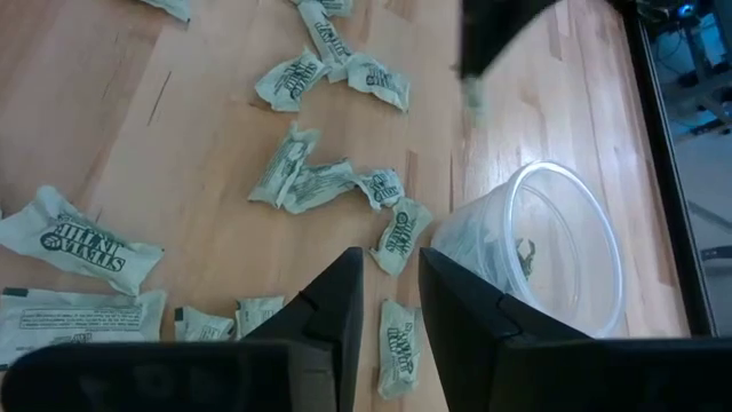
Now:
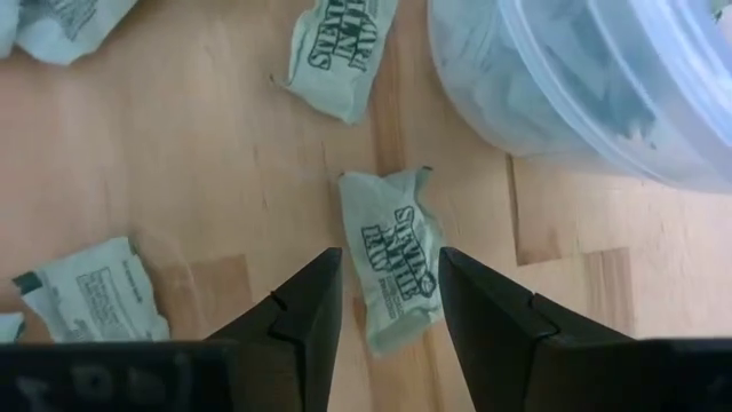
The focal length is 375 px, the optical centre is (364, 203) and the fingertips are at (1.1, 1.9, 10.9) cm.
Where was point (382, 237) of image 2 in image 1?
[397, 335]
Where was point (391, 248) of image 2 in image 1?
[399, 342]
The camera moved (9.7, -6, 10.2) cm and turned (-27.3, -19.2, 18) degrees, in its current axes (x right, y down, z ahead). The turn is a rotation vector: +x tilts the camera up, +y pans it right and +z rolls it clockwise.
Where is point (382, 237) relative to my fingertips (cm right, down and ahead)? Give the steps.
Same point in image 1: (397, 335)
Lens distortion: small
With the camera's turn undone = (397, 335) rotated by (27.3, 19.2, -18) degrees = (543, 117)
Disparity in x = 543 - 382 = 161 px
Pixels from centre = 543 - 364 = 179 px
Depth = (focal length · move right - pixels from centre · move ahead) / disparity = (375 · 9.7 - 179 · 10.2) / 161 = (3637.5 - 1825.8) / 161 = 1811.7 / 161 = 11.3 cm
Right of the camera = (x - centre x) · depth / focal length = (382 - 364) · 11.3 / 375 = 0.5 cm
Down from the camera = (y - centre y) · depth / focal length = (237 - 203) · 11.3 / 375 = 1.0 cm
From the fingertips = (right, down, depth) - fingertips = (0.5, 1.0, 11.3) - (1.1, 1.9, 10.9) = (-0.6, -0.9, 0.4) cm
Between the fingers? maybe
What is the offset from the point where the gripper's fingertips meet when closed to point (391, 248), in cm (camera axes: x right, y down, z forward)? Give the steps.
Same point in image 1: (399, 342)
Lens distortion: small
With the camera's turn undone = (399, 342) rotated by (27.3, 19.2, -18) degrees = (546, 123)
Disparity in x = 546 - 391 = 155 px
Pixels from centre = 546 - 364 = 182 px
Depth = (focal length · move right - pixels from centre · move ahead) / disparity = (375 · 9.7 - 182 · 10.2) / 155 = (3637.5 - 1856.4) / 155 = 1781.1 / 155 = 11.5 cm
Right of the camera = (x - centre x) · depth / focal length = (391 - 364) · 11.5 / 375 = 0.8 cm
Down from the camera = (y - centre y) · depth / focal length = (248 - 203) · 11.5 / 375 = 1.4 cm
From the fingertips = (right, down, depth) - fingertips = (0.8, 1.4, 11.5) - (1.1, 1.9, 10.9) = (-0.3, -0.5, 0.6) cm
Between the fingers? maybe
